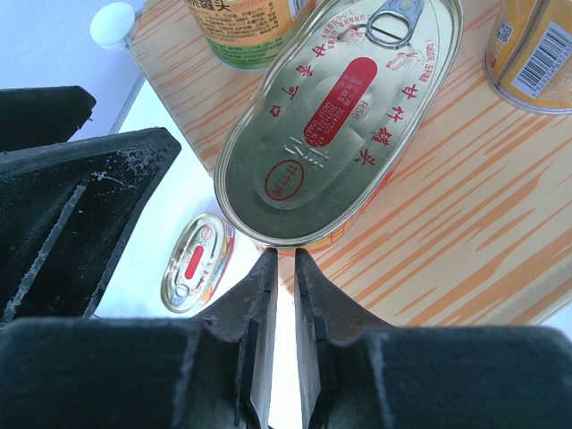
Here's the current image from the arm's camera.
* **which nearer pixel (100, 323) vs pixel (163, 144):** pixel (100, 323)
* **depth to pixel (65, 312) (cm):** 11.8
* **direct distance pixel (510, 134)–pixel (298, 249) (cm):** 12.5
